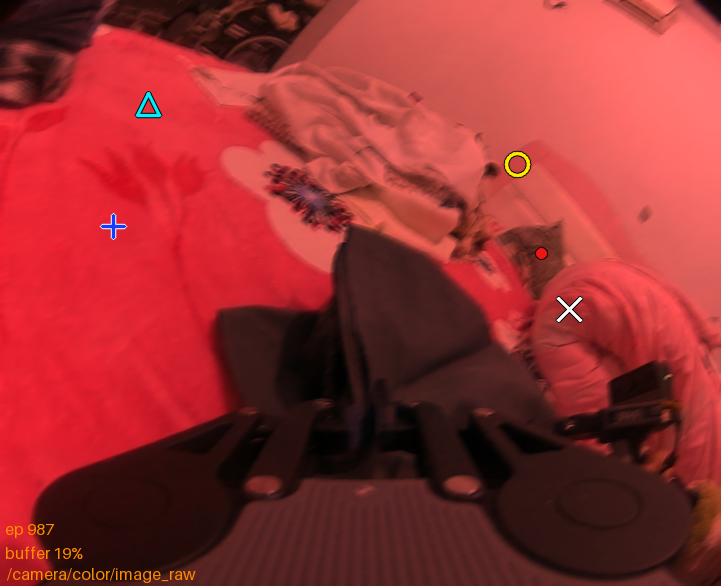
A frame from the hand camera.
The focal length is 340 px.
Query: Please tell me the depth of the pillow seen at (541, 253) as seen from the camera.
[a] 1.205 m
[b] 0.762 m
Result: [a] 1.205 m
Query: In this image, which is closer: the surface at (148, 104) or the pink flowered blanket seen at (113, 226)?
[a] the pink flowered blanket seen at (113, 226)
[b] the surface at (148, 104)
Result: [a] the pink flowered blanket seen at (113, 226)
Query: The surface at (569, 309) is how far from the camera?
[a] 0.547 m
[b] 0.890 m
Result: [a] 0.547 m
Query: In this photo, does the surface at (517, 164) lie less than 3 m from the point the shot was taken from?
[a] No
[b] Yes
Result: [b] Yes
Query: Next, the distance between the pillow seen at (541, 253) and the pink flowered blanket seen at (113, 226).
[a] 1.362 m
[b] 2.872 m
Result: [a] 1.362 m
